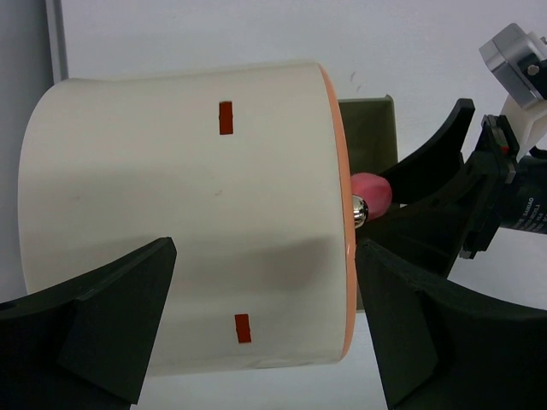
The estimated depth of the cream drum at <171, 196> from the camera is 17 cm.
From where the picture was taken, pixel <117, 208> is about 17 cm away.
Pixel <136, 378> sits 11 cm from the camera.
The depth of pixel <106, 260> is 17 cm.
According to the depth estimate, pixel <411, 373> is 9 cm from the camera.
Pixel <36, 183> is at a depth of 17 cm.
